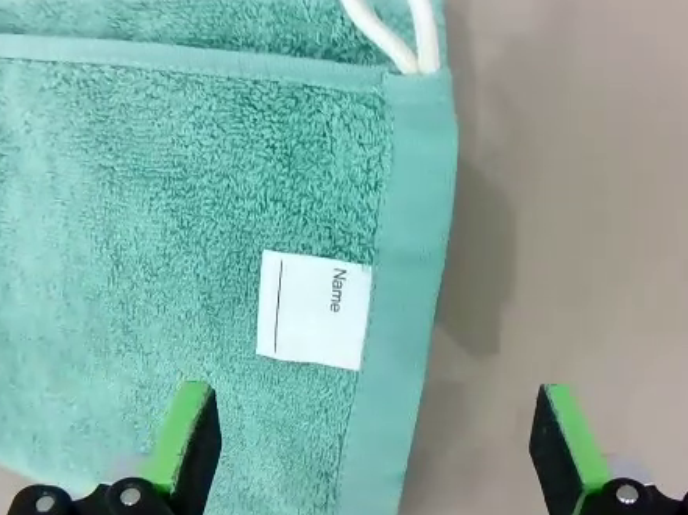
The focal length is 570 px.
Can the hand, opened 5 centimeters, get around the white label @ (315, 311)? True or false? True.
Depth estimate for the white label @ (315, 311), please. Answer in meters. It's 0.16 meters away.
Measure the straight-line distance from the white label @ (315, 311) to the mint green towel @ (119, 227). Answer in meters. The distance is about 0.07 meters.
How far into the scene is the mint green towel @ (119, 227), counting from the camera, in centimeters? That's 16 centimeters.
